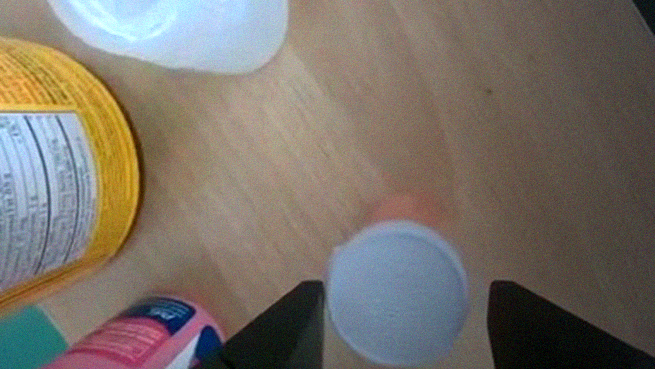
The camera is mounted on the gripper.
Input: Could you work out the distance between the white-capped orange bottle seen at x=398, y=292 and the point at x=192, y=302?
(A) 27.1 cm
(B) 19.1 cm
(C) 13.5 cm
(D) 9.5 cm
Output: (D)
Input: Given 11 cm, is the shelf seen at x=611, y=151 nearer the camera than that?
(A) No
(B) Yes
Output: (A)
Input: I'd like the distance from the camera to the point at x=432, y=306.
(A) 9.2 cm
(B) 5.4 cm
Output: (A)
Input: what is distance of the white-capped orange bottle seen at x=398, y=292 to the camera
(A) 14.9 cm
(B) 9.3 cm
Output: (B)
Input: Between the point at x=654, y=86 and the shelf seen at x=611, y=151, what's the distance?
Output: 2.0 cm
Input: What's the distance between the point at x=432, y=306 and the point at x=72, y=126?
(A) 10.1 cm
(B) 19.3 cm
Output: (A)
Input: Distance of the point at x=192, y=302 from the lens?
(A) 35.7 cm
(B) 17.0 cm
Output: (B)
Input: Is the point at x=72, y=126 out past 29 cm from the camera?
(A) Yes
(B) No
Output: (B)
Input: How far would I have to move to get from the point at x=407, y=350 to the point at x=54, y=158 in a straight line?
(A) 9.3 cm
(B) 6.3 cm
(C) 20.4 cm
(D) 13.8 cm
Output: (A)
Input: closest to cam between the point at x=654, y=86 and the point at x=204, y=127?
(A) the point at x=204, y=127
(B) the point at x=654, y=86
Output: (B)
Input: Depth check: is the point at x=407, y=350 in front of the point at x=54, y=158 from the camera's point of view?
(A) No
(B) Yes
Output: (B)
